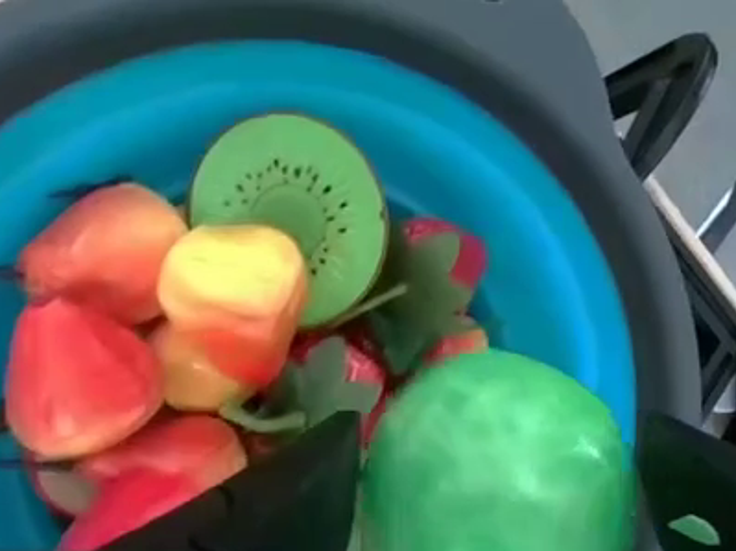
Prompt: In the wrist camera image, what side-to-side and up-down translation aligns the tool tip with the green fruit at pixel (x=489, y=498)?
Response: 0.004 m left and 0.002 m down should do it.

